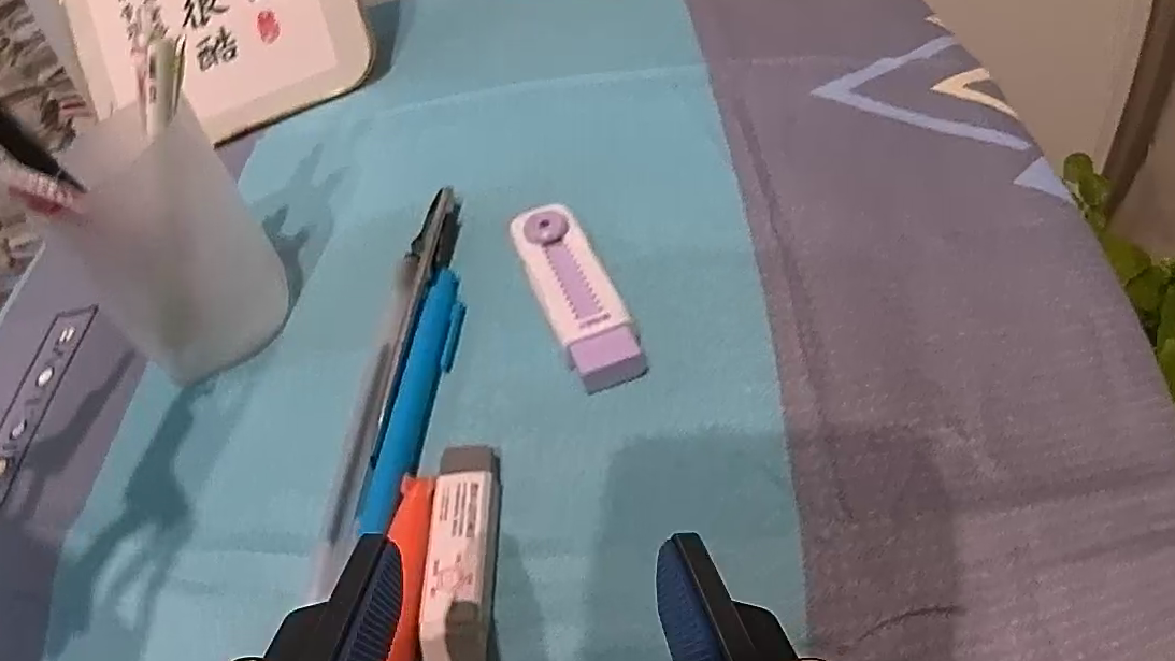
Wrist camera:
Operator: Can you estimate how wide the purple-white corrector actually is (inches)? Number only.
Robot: 0.9
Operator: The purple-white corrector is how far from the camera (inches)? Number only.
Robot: 8.1
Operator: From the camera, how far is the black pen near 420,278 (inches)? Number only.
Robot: 9.4
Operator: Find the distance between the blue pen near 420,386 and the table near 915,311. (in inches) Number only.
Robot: 6.5
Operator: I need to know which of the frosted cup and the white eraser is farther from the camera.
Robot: frosted cup
